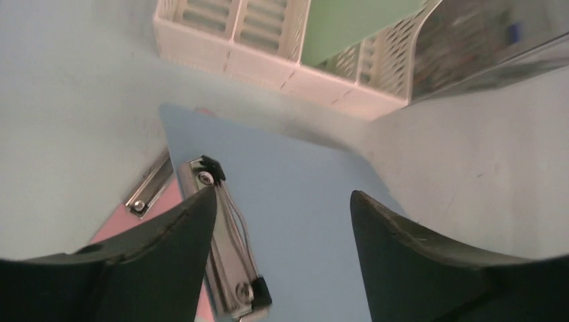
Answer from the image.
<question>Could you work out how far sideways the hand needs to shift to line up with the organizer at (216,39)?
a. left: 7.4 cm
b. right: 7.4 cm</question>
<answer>a</answer>
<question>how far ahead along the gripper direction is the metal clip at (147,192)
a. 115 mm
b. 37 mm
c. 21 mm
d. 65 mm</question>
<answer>a</answer>
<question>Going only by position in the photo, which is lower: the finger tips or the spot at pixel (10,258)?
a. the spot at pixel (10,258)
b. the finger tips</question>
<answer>a</answer>
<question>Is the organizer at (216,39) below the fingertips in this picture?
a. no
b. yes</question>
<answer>a</answer>
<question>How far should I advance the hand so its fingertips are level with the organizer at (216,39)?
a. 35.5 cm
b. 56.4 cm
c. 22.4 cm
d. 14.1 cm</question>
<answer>c</answer>
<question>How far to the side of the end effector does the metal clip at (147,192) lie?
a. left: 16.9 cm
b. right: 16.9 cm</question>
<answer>a</answer>
